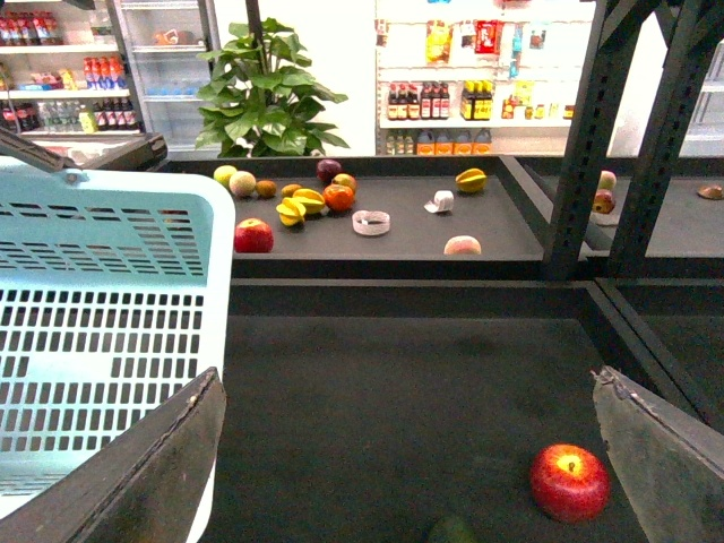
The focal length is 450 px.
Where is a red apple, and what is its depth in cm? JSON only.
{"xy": [568, 481], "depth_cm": 48.3}
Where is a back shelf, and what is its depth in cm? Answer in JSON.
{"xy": [407, 242], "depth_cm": 110.5}
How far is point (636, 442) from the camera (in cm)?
8.5
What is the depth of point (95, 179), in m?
0.330
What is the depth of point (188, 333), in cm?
48.0
